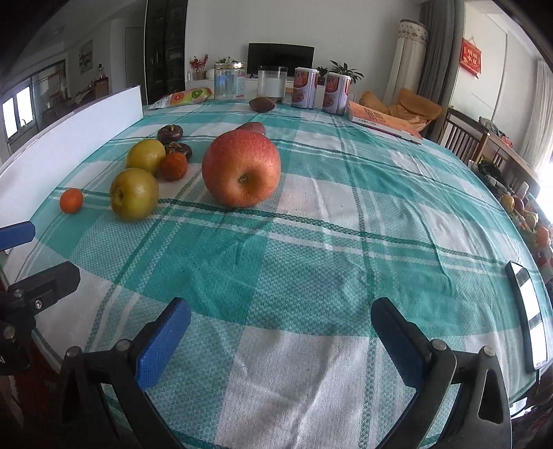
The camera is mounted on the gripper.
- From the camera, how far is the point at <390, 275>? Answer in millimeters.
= 146
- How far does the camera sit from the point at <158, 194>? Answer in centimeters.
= 16.4
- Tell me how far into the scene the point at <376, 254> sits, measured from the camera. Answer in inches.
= 6.3
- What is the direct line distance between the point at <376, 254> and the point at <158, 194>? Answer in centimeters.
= 19.4
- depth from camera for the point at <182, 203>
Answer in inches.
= 7.2
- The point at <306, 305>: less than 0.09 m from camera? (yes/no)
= No
